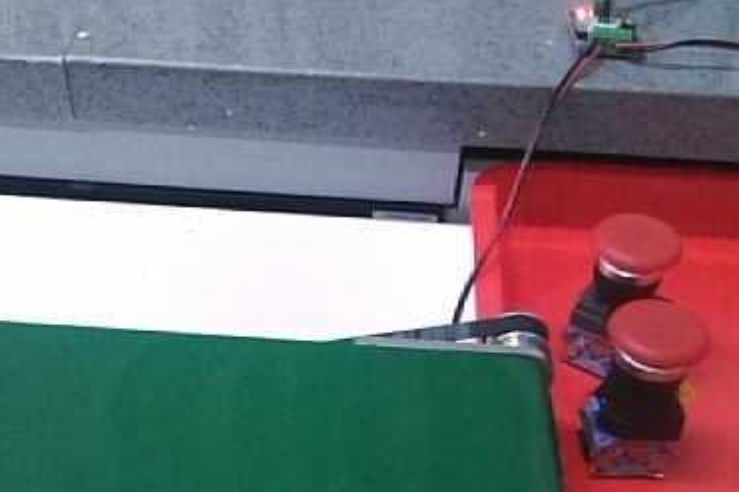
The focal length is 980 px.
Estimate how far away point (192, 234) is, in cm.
57.6
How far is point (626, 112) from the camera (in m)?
0.51
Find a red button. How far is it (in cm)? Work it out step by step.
Pixel: (638, 244)
Edge pixels: (596, 244), (680, 244)
Size in pixels = 680 - 596 = 84 px
Actual size ≈ 3.5 cm
Distance = focal length · actual size / size in pixels = 980 · 3.5 / 84 = 40.8 cm
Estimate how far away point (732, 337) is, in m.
0.50
